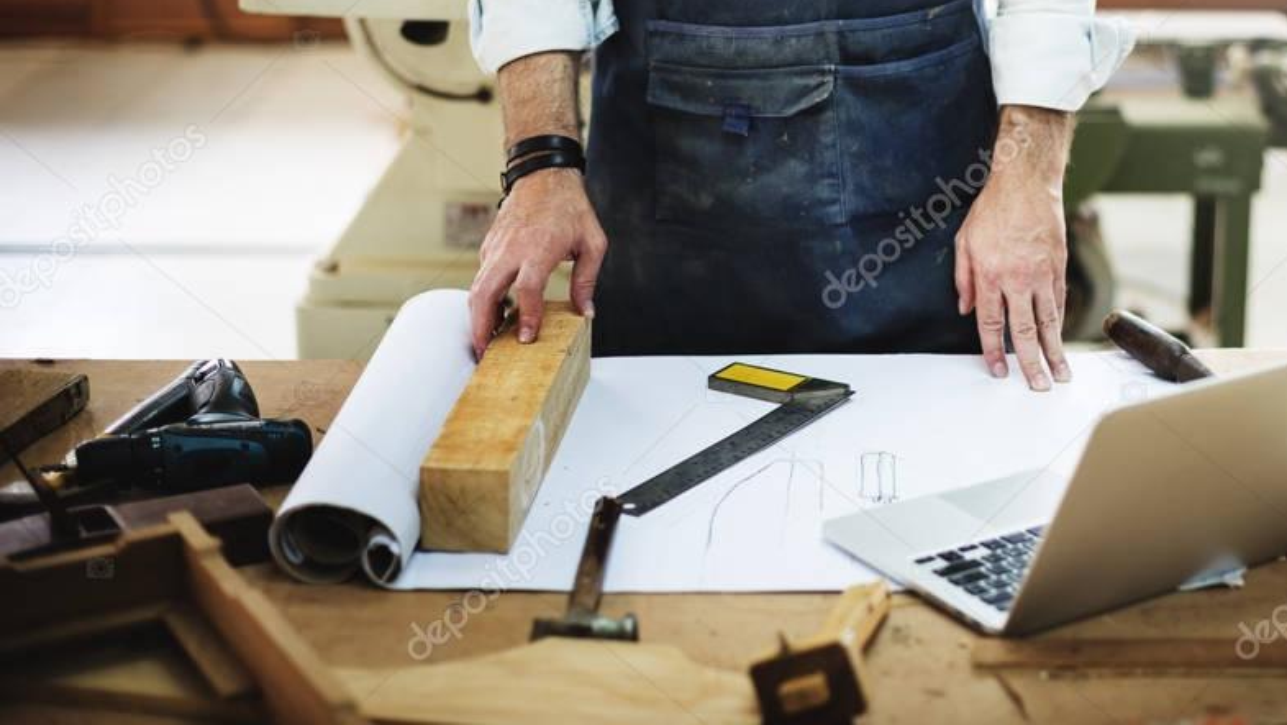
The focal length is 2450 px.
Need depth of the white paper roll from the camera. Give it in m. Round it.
1.8 m

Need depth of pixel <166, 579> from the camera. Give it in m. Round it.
1.6 m

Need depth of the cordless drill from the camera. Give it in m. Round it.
1.8 m

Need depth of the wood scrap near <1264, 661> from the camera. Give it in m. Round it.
1.6 m

